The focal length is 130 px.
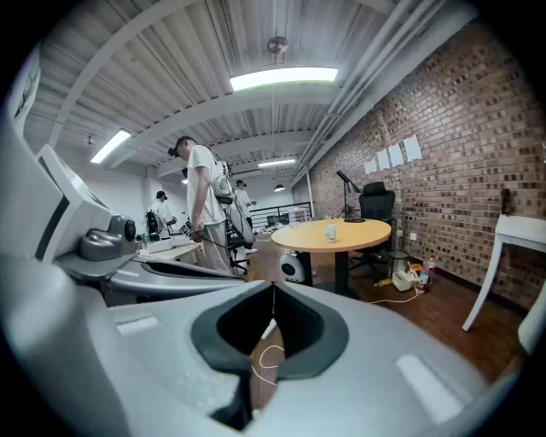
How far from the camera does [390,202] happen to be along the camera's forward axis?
126.1 centimetres

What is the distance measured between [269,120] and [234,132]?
3.081 ft

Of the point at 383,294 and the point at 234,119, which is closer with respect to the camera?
the point at 383,294

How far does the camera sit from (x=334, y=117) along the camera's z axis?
204.0 cm

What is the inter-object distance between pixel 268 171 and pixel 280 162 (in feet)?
3.708

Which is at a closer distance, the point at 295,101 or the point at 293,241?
the point at 293,241

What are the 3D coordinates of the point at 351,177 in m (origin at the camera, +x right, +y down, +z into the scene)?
(1.743, -0.864, 2.563)

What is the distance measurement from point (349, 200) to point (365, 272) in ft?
6.262

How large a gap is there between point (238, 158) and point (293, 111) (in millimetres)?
2639

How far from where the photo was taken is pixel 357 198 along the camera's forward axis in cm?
246.6

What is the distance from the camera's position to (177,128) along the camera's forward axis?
1719mm

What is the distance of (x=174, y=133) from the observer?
2.194m

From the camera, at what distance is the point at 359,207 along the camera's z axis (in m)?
2.444

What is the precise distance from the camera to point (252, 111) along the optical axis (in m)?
2.233

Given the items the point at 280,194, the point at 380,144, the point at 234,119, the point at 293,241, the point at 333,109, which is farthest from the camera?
the point at 280,194

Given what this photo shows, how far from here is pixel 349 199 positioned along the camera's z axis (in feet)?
9.224

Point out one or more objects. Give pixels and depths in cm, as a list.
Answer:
- cup (330, 231): 70.2 cm

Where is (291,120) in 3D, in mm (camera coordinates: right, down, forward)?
(423, -2346, 2713)
